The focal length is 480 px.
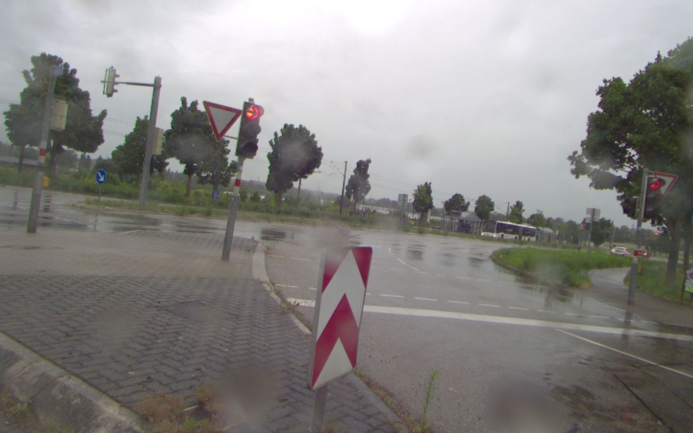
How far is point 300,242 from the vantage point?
57.6 feet

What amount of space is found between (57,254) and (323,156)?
43.3 m

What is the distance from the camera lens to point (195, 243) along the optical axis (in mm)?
12472

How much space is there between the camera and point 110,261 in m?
8.38

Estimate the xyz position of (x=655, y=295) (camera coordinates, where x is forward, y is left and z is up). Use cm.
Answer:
(1699, -1115, -273)

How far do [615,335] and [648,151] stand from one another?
35.2 ft

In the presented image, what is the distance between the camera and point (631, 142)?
60.2ft

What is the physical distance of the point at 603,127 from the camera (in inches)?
726

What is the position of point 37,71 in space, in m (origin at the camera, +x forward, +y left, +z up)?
(38.41, 23.91, 10.81)

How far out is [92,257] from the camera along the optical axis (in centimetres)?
852

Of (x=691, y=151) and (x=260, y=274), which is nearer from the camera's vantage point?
(x=260, y=274)

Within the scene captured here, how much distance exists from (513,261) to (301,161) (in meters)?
32.9

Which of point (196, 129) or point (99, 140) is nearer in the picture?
point (99, 140)

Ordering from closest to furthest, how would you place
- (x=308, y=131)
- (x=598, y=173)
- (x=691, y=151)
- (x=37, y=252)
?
(x=37, y=252) → (x=691, y=151) → (x=598, y=173) → (x=308, y=131)

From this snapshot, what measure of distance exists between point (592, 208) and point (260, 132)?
82.3 ft

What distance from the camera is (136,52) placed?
866 cm

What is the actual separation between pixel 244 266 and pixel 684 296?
1468 centimetres

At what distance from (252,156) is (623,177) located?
17162 millimetres

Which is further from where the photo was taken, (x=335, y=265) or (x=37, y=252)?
(x=335, y=265)

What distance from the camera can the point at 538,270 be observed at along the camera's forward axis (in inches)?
700

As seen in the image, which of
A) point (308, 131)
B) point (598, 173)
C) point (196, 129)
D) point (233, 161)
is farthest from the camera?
point (233, 161)

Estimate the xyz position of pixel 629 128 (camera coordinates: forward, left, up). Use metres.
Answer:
(17.75, -10.71, 3.22)

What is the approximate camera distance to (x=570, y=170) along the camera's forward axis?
20.4m
